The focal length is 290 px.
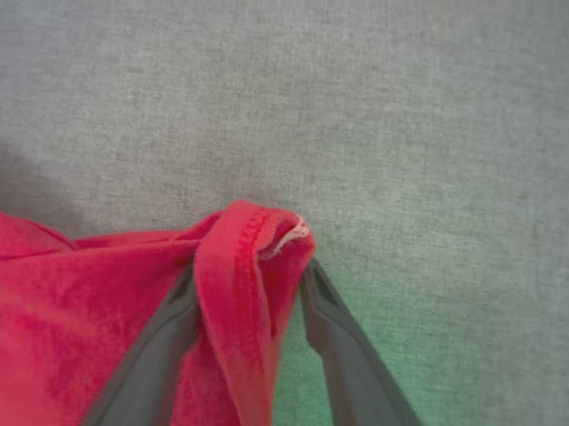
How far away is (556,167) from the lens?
0.399 ft

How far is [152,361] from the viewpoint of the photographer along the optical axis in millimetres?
63

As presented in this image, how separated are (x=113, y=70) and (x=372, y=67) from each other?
10.6 centimetres

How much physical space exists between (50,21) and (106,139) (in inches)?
2.72

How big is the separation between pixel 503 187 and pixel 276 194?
8.4cm

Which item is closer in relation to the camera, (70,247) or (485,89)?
(70,247)

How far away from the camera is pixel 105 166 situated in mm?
105

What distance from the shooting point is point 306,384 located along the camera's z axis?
10.0cm

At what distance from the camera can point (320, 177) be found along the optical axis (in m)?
0.111

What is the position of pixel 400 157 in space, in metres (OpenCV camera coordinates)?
(0.043, -0.021, 0.115)

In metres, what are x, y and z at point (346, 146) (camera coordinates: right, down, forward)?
(0.023, -0.025, 0.114)

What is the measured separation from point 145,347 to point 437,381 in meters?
0.096

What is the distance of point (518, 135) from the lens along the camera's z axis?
12.2cm

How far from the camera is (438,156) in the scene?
0.117m

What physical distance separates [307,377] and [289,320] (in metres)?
0.020

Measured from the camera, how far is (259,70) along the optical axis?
0.118 m

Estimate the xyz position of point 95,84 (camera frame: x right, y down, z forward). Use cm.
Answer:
(-7.8, -5.3, 11.1)

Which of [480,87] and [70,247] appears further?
[480,87]

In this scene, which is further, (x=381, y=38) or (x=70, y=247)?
(x=381, y=38)

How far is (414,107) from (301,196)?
0.057 m

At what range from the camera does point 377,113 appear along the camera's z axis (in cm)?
11.8
